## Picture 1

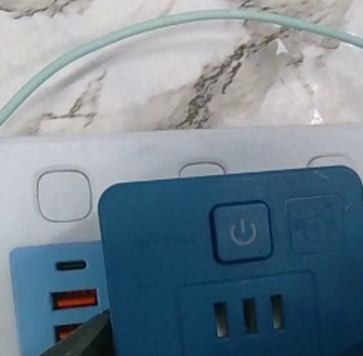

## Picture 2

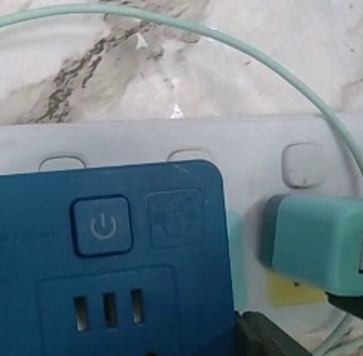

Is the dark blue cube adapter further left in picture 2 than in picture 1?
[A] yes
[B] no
A
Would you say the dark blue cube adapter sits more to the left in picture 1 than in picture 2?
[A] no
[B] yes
A
